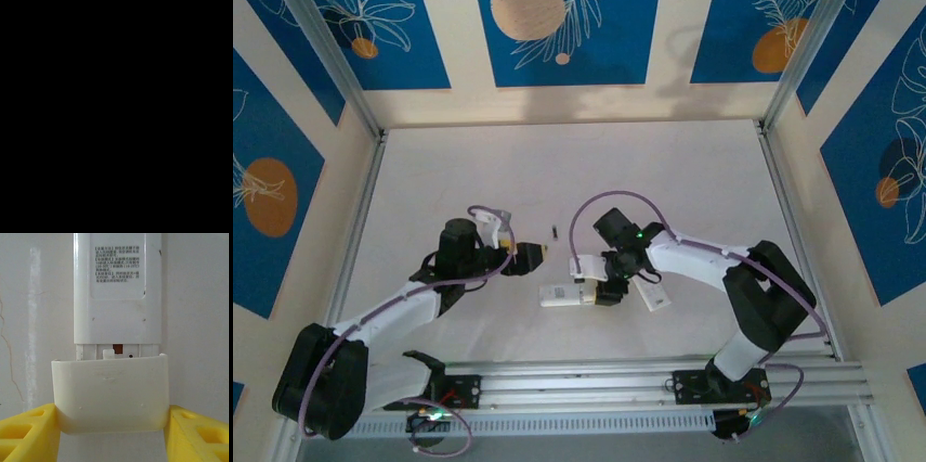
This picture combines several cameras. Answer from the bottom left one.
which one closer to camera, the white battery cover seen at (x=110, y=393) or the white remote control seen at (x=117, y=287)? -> The white battery cover is closer to the camera.
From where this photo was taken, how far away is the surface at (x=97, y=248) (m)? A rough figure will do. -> Roughly 0.11m.
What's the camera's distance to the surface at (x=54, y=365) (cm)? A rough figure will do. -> It's roughly 8cm from the lens.
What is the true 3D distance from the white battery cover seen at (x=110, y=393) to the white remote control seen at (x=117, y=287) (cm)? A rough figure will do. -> Roughly 6cm.
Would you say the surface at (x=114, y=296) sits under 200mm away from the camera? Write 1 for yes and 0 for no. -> 1
